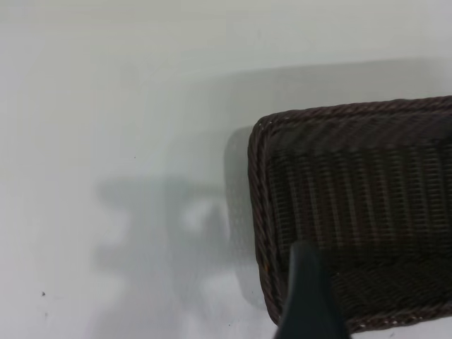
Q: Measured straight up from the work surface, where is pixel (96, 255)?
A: 0.000 m
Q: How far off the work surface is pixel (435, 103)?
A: 0.116 m
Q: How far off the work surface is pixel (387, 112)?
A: 0.113 m
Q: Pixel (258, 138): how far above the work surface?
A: 0.101 m
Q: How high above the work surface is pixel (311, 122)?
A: 0.106 m
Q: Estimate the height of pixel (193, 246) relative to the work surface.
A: 0.000 m
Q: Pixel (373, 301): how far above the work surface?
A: 0.081 m
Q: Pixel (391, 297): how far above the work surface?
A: 0.078 m
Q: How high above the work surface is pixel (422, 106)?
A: 0.115 m
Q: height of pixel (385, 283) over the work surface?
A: 0.052 m
